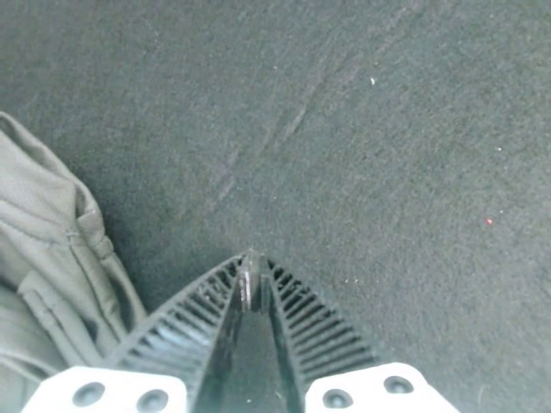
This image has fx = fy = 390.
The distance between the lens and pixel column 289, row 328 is 9.2 cm.
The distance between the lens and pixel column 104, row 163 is 17.6 cm.
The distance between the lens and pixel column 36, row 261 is 13.9 cm.
